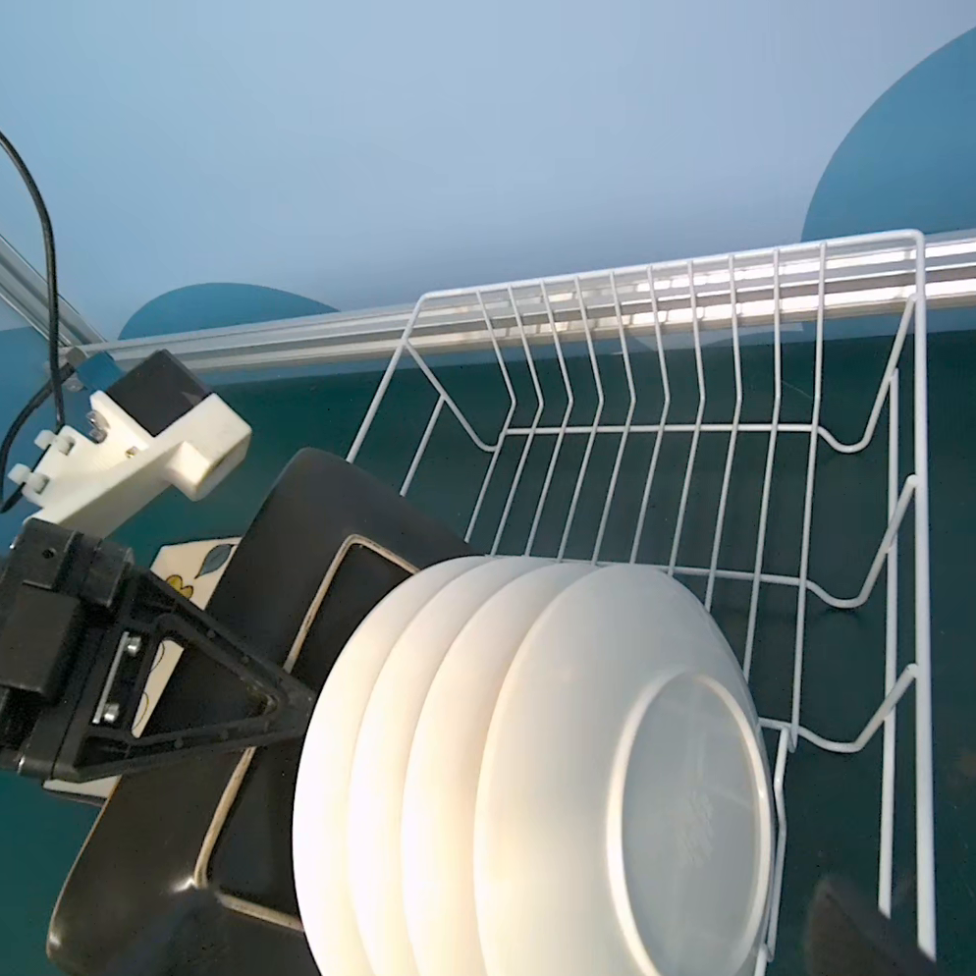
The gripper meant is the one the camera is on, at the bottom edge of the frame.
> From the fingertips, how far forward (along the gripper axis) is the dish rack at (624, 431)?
roughly 17 inches
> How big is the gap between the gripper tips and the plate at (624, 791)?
roughly 6 inches
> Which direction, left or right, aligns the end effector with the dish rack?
right
